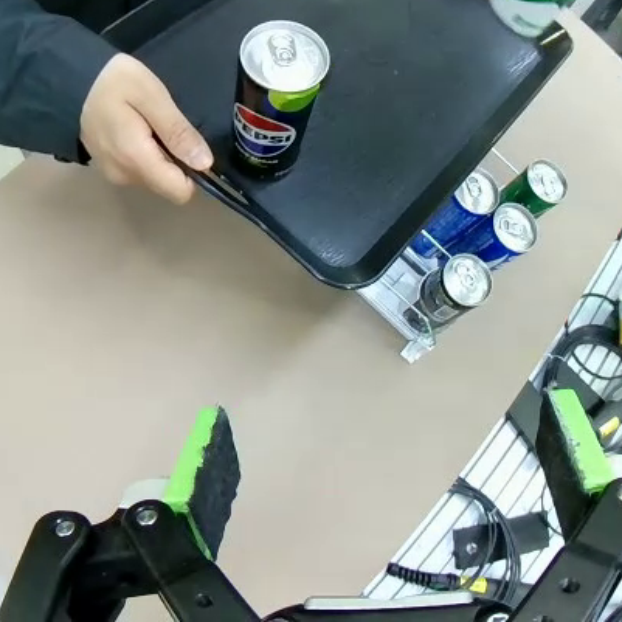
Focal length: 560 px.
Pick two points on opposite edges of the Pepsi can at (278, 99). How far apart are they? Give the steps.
True size ≈ 5.0 cm
Edge pixels: (236, 95), (313, 103)
Apparent size = √((313 − 236)² + (103 − 95)²) = 77 px
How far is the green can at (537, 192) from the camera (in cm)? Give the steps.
True size ≈ 4.7 cm
Edge pixels: (520, 175), (552, 207)
Apparent size = √((552 − 520)² + (207 − 175)²) = 45 px
Depth = focal length × true size / apparent size = 560 × 4.7 / 45 = 58.5 cm
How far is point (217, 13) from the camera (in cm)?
46.6
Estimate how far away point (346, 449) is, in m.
0.56
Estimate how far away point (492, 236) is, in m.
0.54
